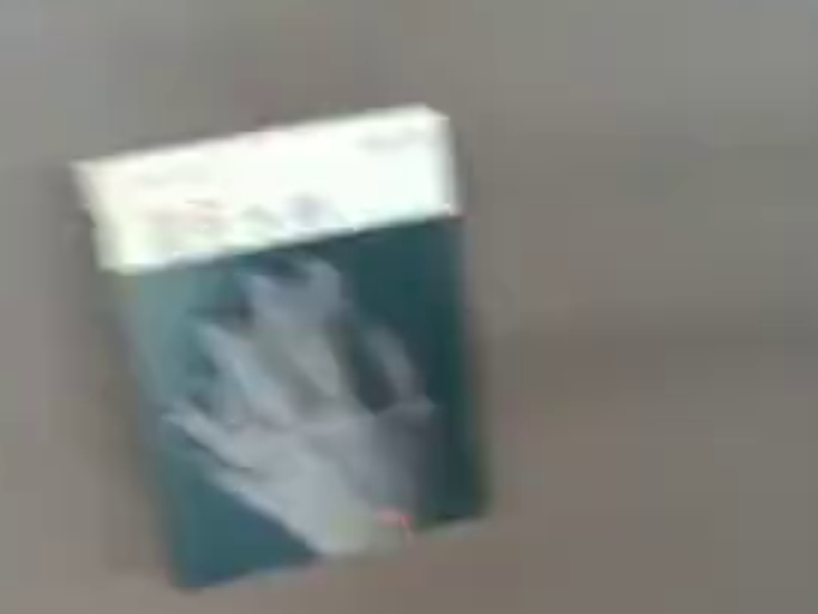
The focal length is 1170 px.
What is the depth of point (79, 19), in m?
0.536
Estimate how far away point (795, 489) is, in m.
0.623
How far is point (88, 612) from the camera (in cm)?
61.3
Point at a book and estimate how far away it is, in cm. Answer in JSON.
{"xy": [280, 259], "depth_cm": 54.4}
